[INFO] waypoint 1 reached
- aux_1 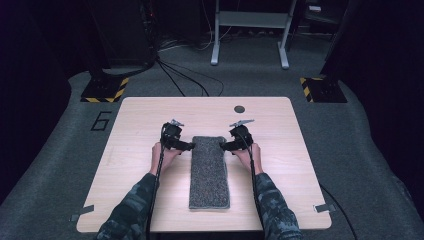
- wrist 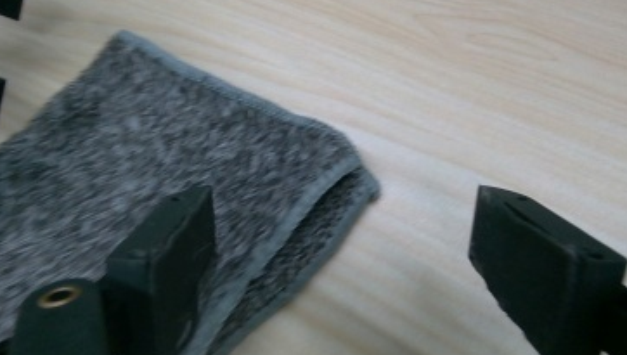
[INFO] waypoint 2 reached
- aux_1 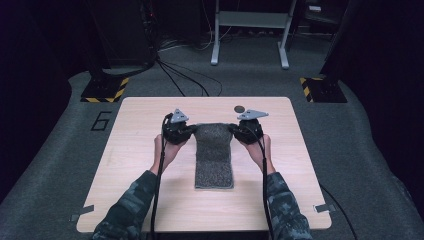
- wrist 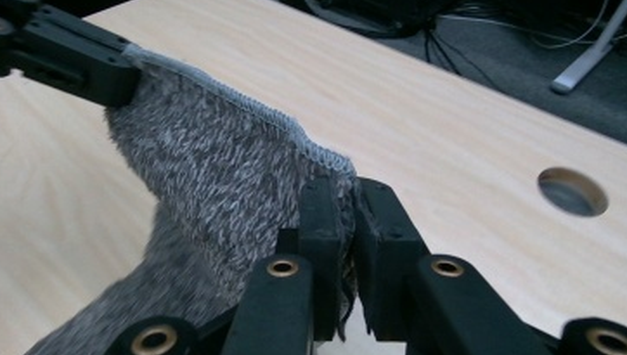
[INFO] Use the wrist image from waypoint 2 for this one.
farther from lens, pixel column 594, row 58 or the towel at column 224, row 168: pixel column 594, row 58
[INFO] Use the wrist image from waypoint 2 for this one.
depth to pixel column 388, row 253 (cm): 7.6
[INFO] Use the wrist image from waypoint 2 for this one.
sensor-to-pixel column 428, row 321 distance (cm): 6.4
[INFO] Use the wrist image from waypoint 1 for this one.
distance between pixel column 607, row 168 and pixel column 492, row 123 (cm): 4.1
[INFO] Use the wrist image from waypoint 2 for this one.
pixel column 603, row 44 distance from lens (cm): 161.7
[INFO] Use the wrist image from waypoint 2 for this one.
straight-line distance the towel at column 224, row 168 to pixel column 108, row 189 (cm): 19.2
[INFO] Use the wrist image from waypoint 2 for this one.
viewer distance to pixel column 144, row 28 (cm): 45.5
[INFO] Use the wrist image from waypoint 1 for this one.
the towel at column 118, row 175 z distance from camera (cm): 14.9
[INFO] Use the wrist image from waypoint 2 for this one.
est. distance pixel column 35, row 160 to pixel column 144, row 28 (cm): 22.4
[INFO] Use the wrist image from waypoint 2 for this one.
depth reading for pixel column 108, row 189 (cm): 28.7
